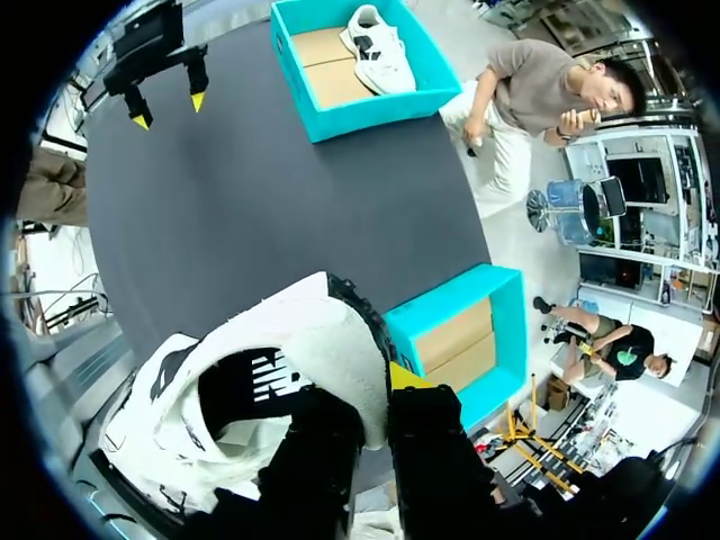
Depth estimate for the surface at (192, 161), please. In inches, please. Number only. 13.3
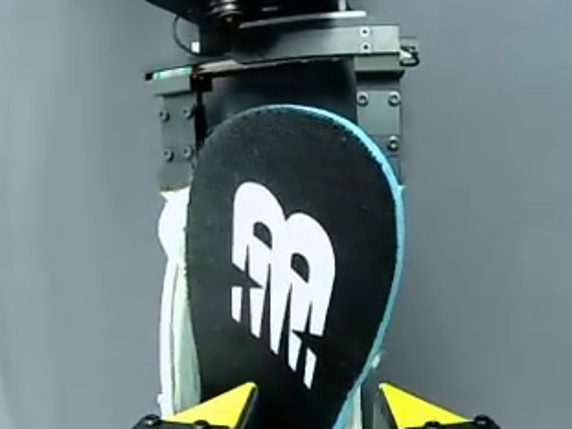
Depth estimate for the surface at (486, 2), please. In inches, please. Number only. 7.9
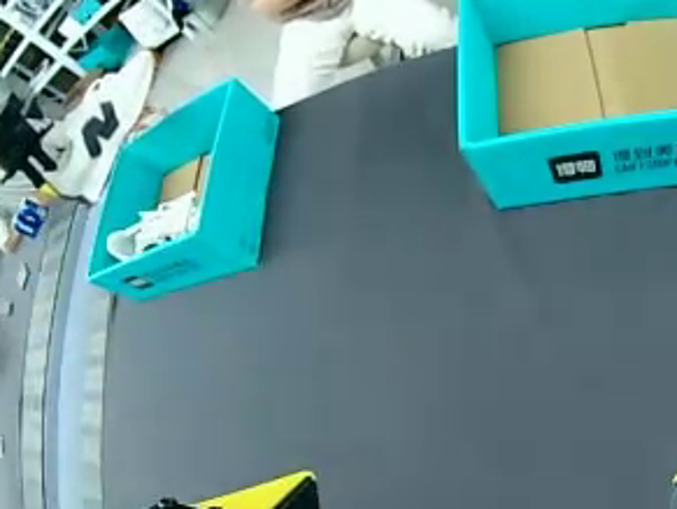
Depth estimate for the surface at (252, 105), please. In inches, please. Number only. 33.0
